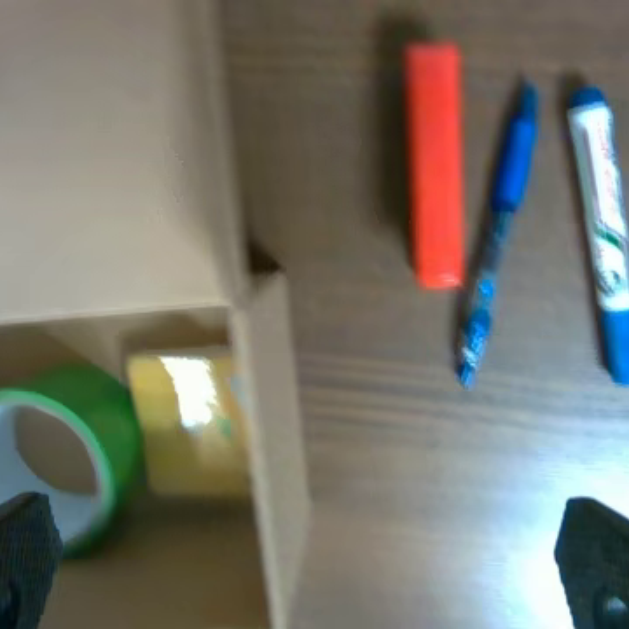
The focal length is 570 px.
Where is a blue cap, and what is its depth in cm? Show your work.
Location: (619, 320)
Opposite edges: (619, 311), (625, 384)
Apparent size = sqrt((625 - 619)^2 + (384 - 311)^2) = 73 px
True size: about 3.7 cm
Distance = focal length * true size / apparent size = 570 * 3.7 / 73 = 28.9 cm
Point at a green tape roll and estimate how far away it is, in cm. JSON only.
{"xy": [76, 392], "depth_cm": 28.4}
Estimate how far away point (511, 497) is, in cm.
30.7
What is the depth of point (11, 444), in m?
0.329
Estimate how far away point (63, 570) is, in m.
0.278
